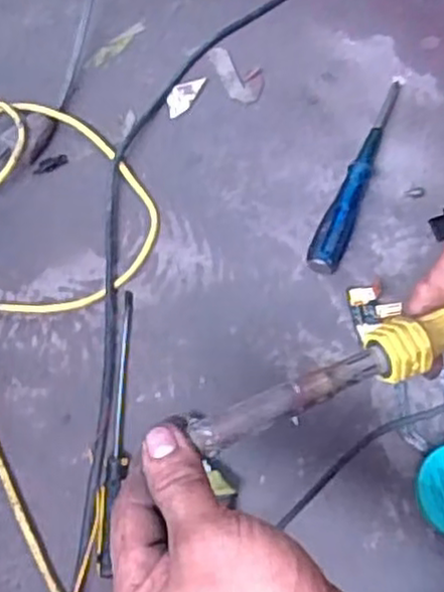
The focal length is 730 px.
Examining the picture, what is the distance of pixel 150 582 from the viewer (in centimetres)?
30.7

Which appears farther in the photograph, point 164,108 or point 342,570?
point 164,108

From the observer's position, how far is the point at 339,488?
1.815ft

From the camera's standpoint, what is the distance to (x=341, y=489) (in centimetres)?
55.3

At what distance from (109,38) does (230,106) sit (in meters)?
0.141

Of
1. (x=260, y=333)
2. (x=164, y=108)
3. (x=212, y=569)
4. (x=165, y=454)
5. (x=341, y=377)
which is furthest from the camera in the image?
(x=164, y=108)

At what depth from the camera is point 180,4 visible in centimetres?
71.7

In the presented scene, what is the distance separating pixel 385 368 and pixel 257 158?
0.314 meters

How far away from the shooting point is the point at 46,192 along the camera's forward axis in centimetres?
63.7

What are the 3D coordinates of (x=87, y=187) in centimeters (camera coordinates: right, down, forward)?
(-11.9, -9.6, 63.8)

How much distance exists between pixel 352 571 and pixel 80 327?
27.4 centimetres

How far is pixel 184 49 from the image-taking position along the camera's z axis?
0.693 meters

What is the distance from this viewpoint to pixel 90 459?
56.2 cm

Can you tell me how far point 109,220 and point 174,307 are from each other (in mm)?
95

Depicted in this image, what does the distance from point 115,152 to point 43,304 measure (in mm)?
151

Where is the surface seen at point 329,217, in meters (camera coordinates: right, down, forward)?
(0.089, -0.066, 0.607)

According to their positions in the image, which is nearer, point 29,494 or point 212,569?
point 212,569

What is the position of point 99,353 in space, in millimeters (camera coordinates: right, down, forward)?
(-98, 45, 588)

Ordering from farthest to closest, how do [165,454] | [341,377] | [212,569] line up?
[341,377], [165,454], [212,569]

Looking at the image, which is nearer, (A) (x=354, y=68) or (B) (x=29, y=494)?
(B) (x=29, y=494)

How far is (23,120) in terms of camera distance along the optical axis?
0.639 metres

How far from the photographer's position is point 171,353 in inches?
23.29

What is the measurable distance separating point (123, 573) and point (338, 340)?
1.054 feet
